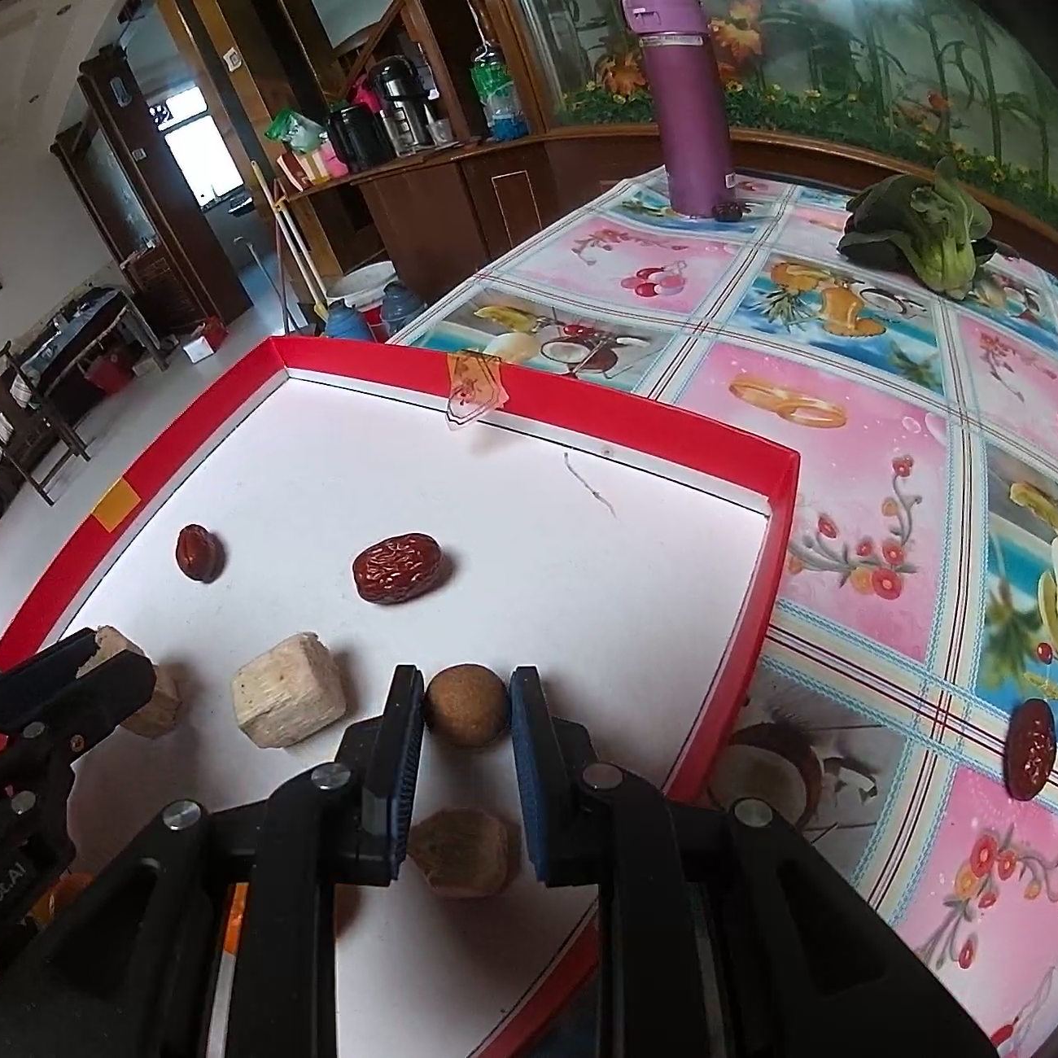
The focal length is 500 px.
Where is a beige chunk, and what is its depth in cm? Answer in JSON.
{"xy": [464, 850], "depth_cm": 9.6}
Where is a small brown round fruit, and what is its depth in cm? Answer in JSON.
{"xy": [466, 706], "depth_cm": 10.8}
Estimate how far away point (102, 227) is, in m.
2.851
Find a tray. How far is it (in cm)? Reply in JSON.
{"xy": [694, 754], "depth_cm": 9.9}
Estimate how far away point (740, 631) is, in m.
0.116
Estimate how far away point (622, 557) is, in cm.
14.8
